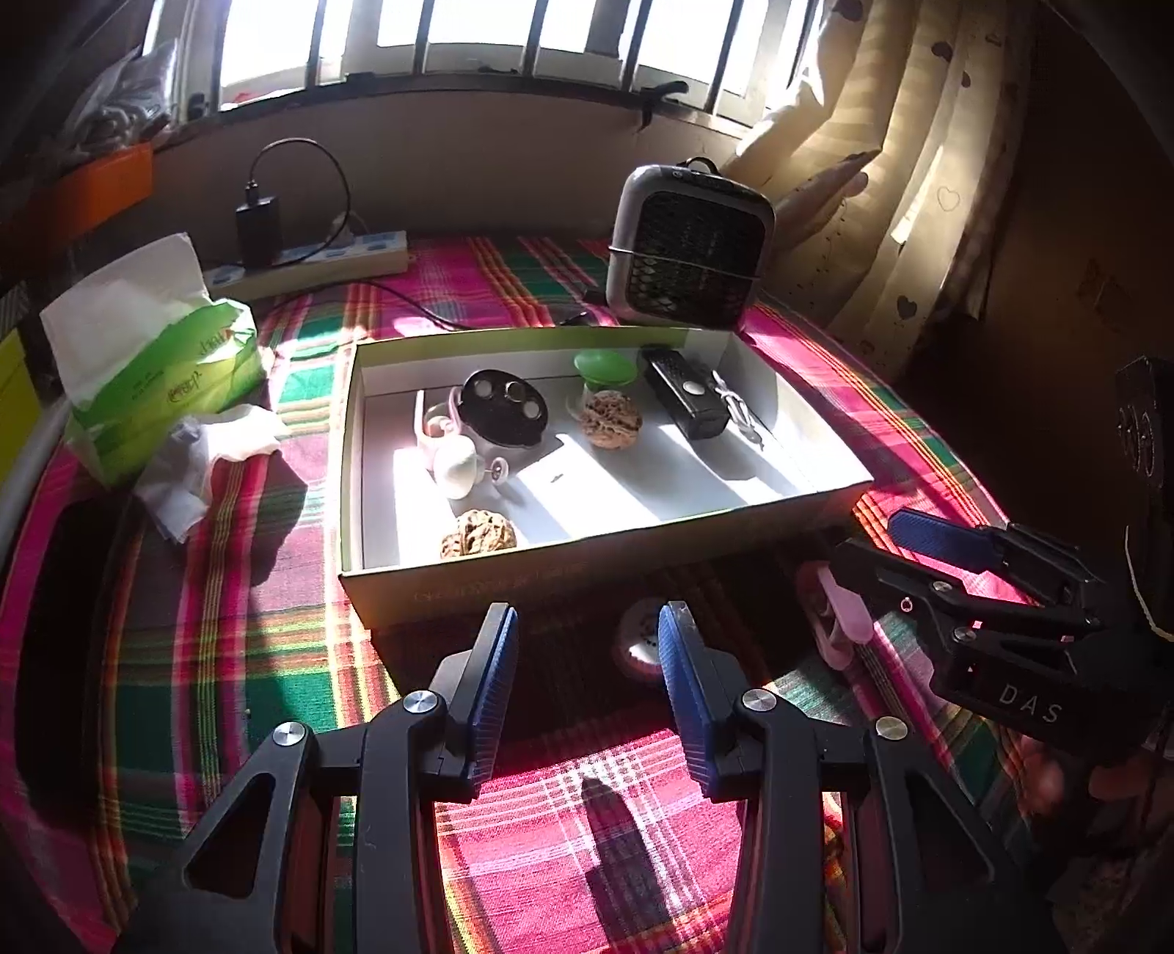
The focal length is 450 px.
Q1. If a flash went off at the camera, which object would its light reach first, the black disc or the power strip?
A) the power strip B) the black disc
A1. B

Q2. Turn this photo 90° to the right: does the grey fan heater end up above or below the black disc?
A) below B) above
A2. A

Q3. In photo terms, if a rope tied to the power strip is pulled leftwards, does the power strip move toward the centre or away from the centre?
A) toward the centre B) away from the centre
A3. B

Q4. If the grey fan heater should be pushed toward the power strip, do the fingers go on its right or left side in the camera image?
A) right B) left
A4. A

